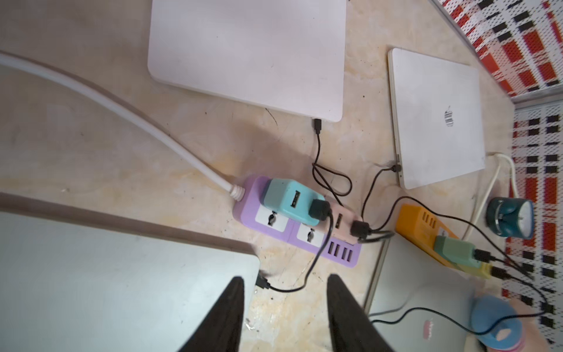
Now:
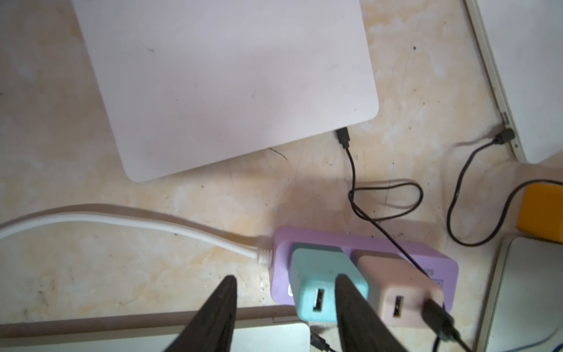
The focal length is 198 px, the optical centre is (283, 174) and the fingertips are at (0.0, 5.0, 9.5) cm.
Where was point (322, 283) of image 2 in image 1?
[299, 187]
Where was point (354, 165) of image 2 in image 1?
[320, 147]
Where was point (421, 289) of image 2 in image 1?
[353, 214]
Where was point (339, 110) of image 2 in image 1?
[320, 105]
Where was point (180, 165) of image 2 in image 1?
[199, 83]
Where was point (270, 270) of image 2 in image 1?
[239, 203]
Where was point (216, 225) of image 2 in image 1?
[204, 151]
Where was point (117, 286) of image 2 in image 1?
[73, 170]
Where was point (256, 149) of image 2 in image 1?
[261, 103]
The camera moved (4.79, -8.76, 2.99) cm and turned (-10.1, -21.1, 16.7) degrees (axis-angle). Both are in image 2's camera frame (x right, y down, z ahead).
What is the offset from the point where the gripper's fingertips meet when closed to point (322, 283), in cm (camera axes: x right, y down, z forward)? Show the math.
Match in image 1: (299, 187)
Lens distortion: small
Without the rotation = (299, 187) rotated by (10.1, 21.1, -16.7) degrees = (376, 134)
Parallax in y = 134 - 283 = -149 px
Pixels from centre = 134 - 174 = -40 px
Depth = (focal length * move down - pixels from centre * move ahead) / parallax = (198 * (-8.76) - (-40) * 2.99) / (-149) = (-1734.48 - (-119.6)) / (-149) = -1614.88 / (-149) = 10.8 cm
Right of the camera ≈ 2.1 cm
Down from the camera ≈ 5.6 cm
Offset = (right, down, depth) - fingertips = (2.1, 5.6, 10.8) - (0.0, 5.0, 9.5) = (2.1, 0.6, 1.3) cm
Between the fingers? maybe
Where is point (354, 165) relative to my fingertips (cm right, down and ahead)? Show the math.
Match in image 1: (320, 147)
Lens distortion: small
Without the rotation = (320, 147) rotated by (10.1, 21.1, -16.7) degrees = (391, 80)
Parallax in y = 80 - 165 = -85 px
Pixels from centre = 80 - 174 = -94 px
Depth = (focal length * move down - pixels from centre * move ahead) / parallax = (198 * (-8.76) - (-94) * 2.99) / (-85) = (-1734.48 - (-281.06)) / (-85) = -1453.42 / (-85) = 17.1 cm
Right of the camera = (x - centre x) * depth / focal length = (354 - 283) * 17.1 / 198 = 6.1 cm
Down from the camera = (y - centre y) * depth / focal length = (165 - 174) * 17.1 / 198 = -0.8 cm
Offset = (right, down, depth) - fingertips = (6.1, -0.8, 17.1) - (0.0, 5.0, 9.5) = (6.1, -5.8, 7.6) cm
Between the fingers? no
